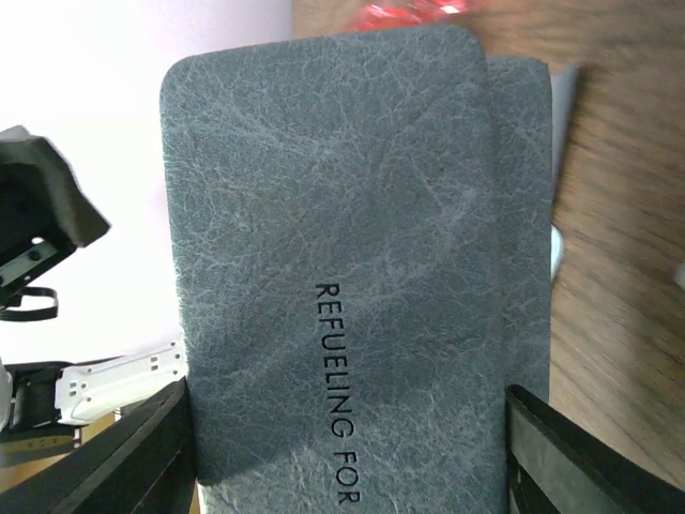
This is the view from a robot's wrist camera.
**Where along the depth axis is the spot at 663,140, counting from the camera?
Options: 12.8 cm | 21.1 cm**
12.8 cm

**Is the spot at 630,184 at a shallower depth than the spot at 481,25?
Options: Yes | No**
Yes

**Estimate depth: the spot at 64,49.
Options: 57.3 cm | 33.0 cm**
57.3 cm

**How far is the spot at 499,242 from where the picture was taken?
Options: 19.1 cm | 29.6 cm | 8.0 cm | 12.4 cm**
8.0 cm

**What is the depth value of the spot at 104,441?
Options: 12.0 cm | 6.6 cm**
6.6 cm

**Looking at this photo, what's the depth of the spot at 370,232?
Options: 15.0 cm | 52.6 cm | 28.1 cm | 8.0 cm**
8.0 cm

